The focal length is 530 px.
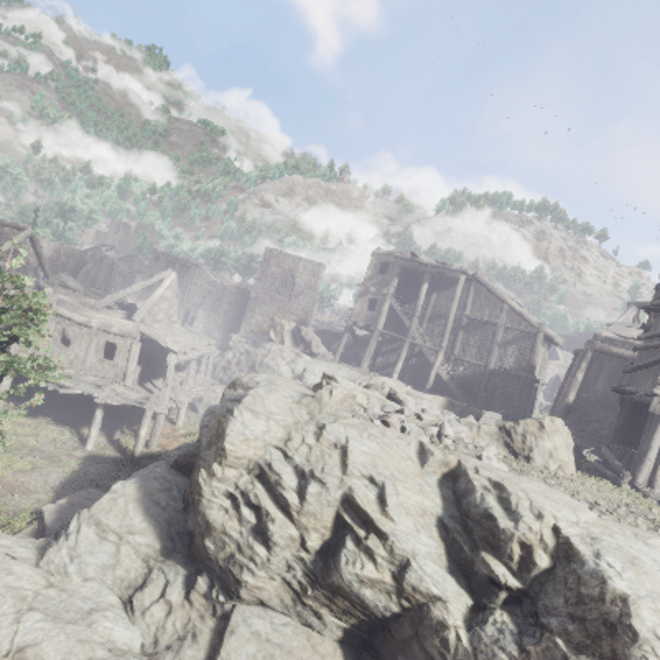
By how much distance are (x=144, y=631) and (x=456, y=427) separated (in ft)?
29.3

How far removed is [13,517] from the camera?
15442mm

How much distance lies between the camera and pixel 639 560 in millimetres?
9489

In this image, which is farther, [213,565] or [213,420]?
[213,420]

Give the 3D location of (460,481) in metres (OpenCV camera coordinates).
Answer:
(2.51, 3.04, 11.36)

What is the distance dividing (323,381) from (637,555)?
7928 mm

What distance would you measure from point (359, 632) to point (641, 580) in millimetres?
4832

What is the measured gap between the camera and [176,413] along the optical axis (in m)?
31.8

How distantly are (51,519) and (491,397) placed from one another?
28.5 metres

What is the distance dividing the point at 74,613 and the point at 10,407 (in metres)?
17.8

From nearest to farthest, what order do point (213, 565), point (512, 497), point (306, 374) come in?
point (512, 497), point (213, 565), point (306, 374)

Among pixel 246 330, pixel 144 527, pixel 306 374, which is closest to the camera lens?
pixel 144 527

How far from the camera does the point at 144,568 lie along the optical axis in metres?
11.7

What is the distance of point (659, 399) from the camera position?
53.2ft

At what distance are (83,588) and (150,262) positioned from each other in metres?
69.5

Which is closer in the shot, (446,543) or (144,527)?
(446,543)

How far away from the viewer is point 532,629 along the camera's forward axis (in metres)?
9.04

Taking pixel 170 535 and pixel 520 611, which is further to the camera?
pixel 170 535

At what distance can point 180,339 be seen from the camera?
93.3ft

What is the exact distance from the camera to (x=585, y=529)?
1006 cm

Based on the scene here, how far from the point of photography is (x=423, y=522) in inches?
420

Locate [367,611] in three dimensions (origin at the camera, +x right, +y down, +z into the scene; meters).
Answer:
(0.60, 5.14, 10.17)

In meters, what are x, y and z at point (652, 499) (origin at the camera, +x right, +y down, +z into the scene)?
(8.49, 4.52, 15.95)
